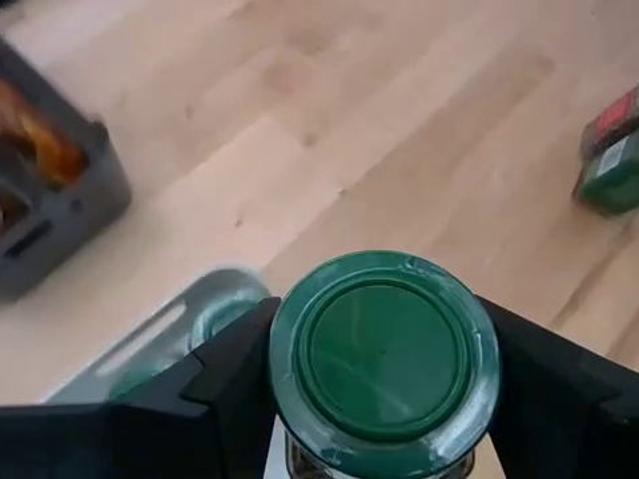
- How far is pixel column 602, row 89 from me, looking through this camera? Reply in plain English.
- About 414 mm from the camera.
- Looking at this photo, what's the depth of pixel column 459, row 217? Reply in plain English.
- Somewhere near 351 mm.
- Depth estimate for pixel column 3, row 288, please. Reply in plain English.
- Looks like 259 mm.
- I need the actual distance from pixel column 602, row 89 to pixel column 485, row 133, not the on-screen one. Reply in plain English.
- Close to 144 mm.
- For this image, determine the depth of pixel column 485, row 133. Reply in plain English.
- Around 379 mm.
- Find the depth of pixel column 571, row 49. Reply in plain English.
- Approximately 423 mm.
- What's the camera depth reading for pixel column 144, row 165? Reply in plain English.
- About 326 mm from the camera.
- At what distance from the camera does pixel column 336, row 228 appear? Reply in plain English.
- I'd say 333 mm.
